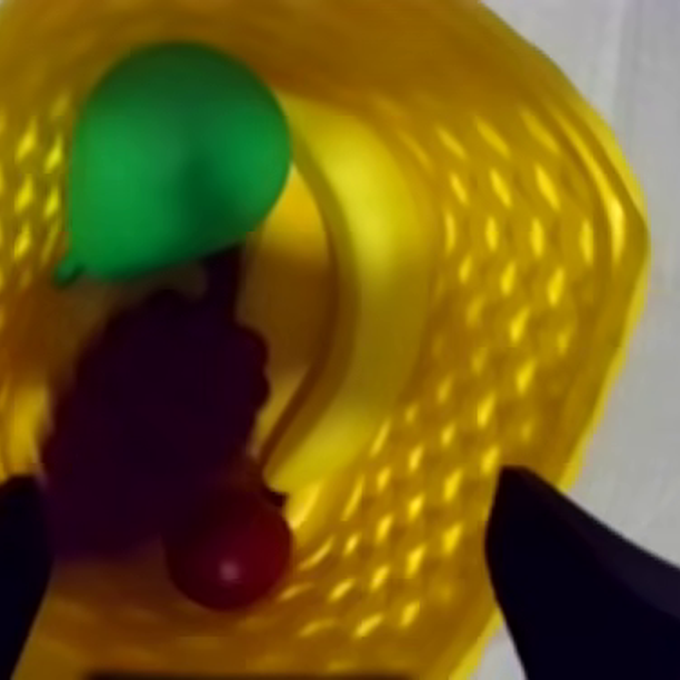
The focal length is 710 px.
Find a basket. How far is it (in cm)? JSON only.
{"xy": [538, 272], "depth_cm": 19.6}
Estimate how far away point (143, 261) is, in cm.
18.6
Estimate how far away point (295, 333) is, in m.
0.237
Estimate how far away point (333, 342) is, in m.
0.233
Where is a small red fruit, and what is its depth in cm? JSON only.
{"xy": [234, 554], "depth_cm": 21.9}
